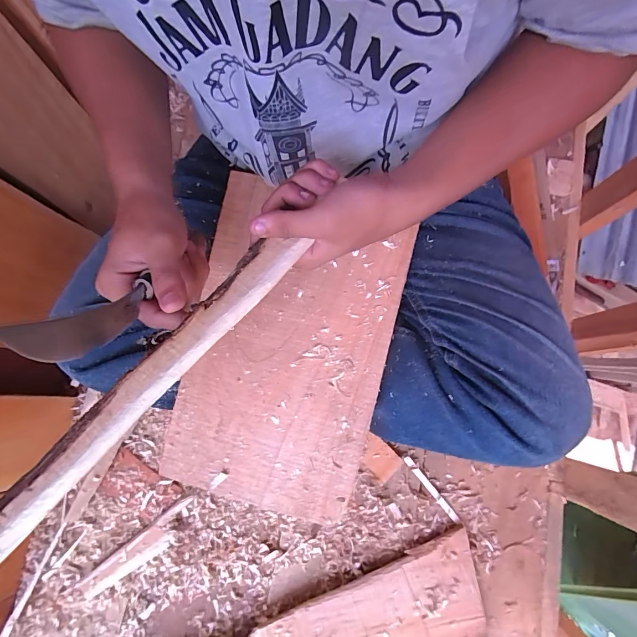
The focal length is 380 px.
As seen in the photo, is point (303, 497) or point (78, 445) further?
point (303, 497)

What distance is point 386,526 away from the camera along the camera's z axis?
1.689 ft

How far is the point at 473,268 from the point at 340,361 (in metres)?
0.161

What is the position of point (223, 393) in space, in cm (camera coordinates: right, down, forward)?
(-9.8, 7.7, 38.7)

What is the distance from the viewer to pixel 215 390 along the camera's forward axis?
0.388 metres

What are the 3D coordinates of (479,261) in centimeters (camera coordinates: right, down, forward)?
(16.0, -5.6, 37.3)

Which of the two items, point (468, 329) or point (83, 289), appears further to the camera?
point (83, 289)

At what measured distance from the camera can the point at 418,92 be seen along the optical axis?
0.855 feet

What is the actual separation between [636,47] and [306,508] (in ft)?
1.475

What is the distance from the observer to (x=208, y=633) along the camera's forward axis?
50.3cm

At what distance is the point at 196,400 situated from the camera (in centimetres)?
39.1

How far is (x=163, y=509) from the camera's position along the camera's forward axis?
524 mm

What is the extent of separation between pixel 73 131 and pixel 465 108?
0.469 m

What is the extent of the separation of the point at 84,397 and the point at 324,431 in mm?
392

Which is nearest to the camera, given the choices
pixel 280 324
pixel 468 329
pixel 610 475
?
pixel 468 329

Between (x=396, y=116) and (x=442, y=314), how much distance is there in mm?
179

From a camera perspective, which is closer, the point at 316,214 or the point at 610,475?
the point at 316,214

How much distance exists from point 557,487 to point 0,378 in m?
0.751

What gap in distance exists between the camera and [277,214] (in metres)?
0.256

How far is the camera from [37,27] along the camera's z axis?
15.78 inches

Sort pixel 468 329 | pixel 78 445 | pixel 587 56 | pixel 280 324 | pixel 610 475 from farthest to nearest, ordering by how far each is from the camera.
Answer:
pixel 610 475 → pixel 280 324 → pixel 468 329 → pixel 587 56 → pixel 78 445

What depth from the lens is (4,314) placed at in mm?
421

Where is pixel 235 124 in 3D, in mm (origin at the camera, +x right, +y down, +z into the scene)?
(-74, -173, 336)
